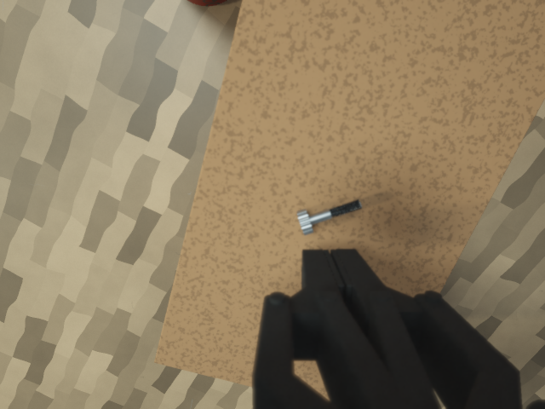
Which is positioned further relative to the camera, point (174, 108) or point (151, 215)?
point (151, 215)

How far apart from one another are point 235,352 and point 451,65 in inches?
6.97

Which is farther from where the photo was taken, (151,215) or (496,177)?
(151,215)

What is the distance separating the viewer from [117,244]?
0.255 meters

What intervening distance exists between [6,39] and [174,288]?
0.208m

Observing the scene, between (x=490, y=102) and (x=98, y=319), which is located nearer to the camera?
(x=490, y=102)

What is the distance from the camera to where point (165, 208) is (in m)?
0.246

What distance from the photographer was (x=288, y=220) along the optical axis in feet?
0.498

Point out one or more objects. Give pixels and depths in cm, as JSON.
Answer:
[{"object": "box", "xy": [341, 137], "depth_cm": 14.0}, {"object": "bolt", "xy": [324, 215], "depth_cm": 14.2}]

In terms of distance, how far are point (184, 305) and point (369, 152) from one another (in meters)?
0.122

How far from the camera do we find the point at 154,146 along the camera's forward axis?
0.232m

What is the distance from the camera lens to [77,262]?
261 mm

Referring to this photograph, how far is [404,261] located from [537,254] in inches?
7.05

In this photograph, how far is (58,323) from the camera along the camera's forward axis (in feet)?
0.915

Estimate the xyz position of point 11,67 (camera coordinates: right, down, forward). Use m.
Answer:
(-0.182, -0.095, 0.217)

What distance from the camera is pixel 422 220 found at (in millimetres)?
151

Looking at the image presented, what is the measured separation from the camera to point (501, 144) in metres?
0.140

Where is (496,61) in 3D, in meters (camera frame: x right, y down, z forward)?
(0.093, -0.060, 0.130)
